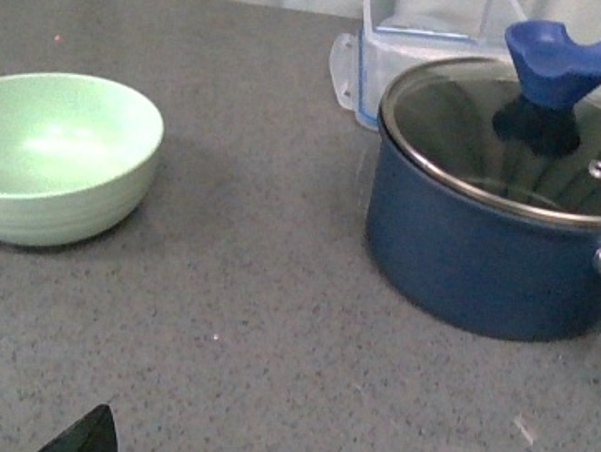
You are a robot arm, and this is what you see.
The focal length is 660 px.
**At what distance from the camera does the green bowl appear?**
16.8 inches.

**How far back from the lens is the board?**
Not found.

